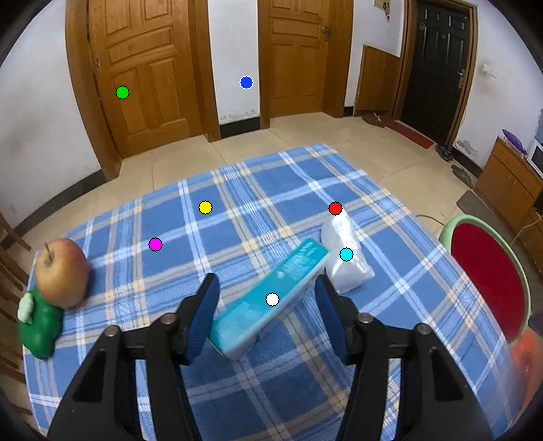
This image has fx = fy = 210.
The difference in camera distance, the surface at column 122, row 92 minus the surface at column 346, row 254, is 918 mm.
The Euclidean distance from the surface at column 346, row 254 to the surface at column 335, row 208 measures 86 mm.
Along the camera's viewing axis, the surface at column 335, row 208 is 223 mm out.
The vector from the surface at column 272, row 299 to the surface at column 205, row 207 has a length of 152 mm.
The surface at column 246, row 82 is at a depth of 1302 mm.
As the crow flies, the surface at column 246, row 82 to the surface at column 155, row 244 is 1557 mm.
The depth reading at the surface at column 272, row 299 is 106 mm.
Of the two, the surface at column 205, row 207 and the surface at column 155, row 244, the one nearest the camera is the surface at column 155, row 244.
